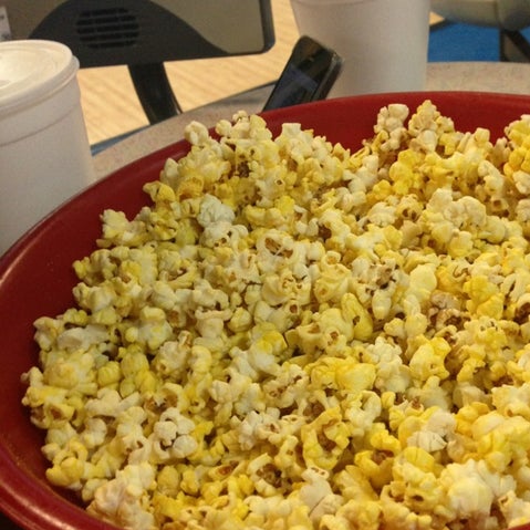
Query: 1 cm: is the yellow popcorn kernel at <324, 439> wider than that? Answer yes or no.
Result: Yes
